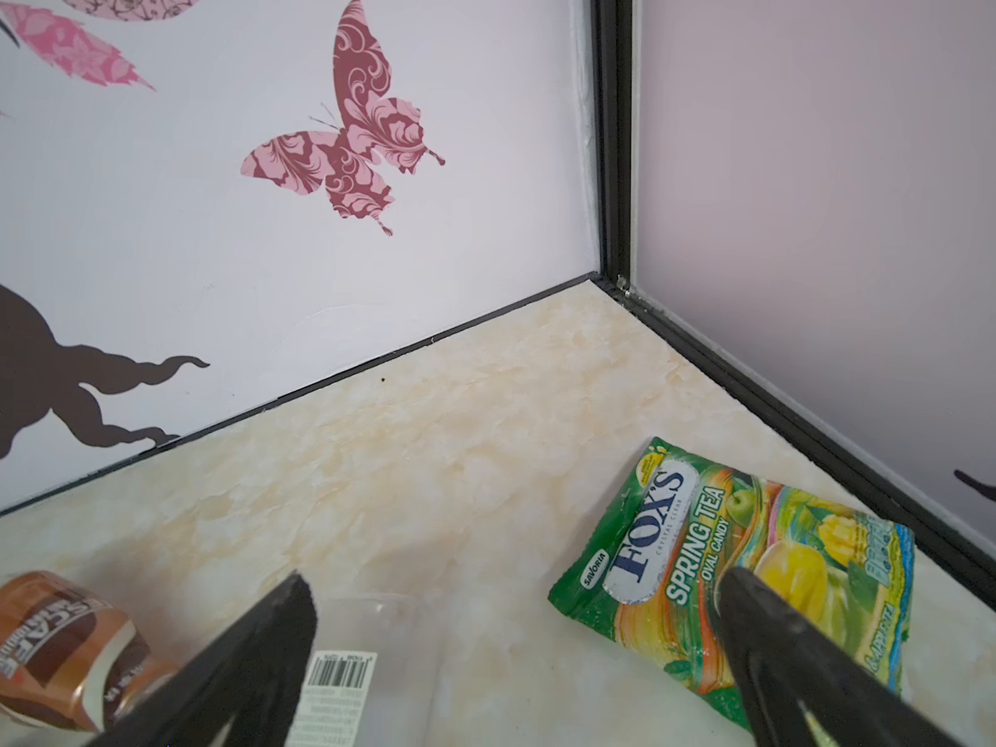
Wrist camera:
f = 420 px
Suppose I flip the picture like a mirror. Where does the bottle at pixel (40, 647) land relative to the green snack packet at pixel (695, 520): right or left?
right
Using column numbers that increase to the right, is the column of the bottle at pixel (40, 647) the bigger number compared with the green snack packet at pixel (695, 520)?
no
Which has less clearance from the photo's bottom edge, the bottle at pixel (40, 647) or the green snack packet at pixel (695, 520)?
the bottle
If the picture were mirrored top-to-bottom, would the bottle at pixel (40, 647) then sit nearer the bottom edge than the green snack packet at pixel (695, 520)?
no
